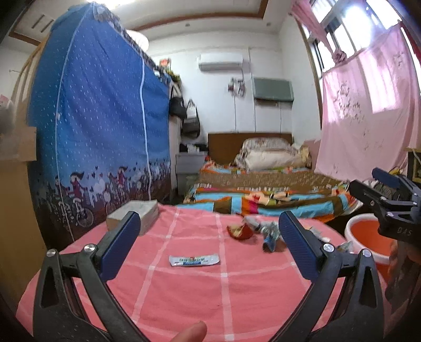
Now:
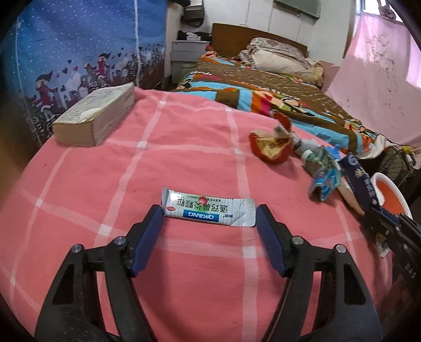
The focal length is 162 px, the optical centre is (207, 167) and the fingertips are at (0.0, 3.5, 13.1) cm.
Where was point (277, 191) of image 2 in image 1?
[242, 251]
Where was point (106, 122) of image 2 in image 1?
[145, 224]
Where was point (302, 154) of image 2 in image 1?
[261, 231]
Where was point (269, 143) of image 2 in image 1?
[236, 229]
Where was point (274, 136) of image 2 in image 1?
[240, 225]
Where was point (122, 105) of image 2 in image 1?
[151, 215]
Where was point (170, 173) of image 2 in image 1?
[184, 248]
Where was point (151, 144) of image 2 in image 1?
[173, 236]
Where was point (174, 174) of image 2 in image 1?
[186, 248]
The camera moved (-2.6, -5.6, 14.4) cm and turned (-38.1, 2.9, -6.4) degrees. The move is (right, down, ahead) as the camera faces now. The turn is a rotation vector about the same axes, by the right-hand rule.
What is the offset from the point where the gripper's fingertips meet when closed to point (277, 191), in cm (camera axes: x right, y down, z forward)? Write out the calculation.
Match in image 1: (242, 251)
Lens distortion: too large to triangulate
Depth by eye ≈ 13.6 cm
Right of the camera ≈ 6.3 cm
Down from the camera ≈ 2.2 cm
Offset = (right, down, depth) - fingertips = (6.3, 2.2, 13.6) - (0.0, 3.5, 13.1) = (6.3, -1.3, 0.5) cm
Between the fingers? no
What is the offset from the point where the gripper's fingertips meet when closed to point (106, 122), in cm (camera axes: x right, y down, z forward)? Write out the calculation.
Match in image 1: (145, 224)
Lens distortion: too large to triangulate
Depth by eye ≈ 16.8 cm
Right of the camera ≈ -12.6 cm
Down from the camera ≈ -5.6 cm
Offset = (right, down, depth) - fingertips = (-12.6, -5.6, 16.8) - (0.0, 3.5, 13.1) = (-12.6, -9.1, 3.7) cm
Between the fingers? no
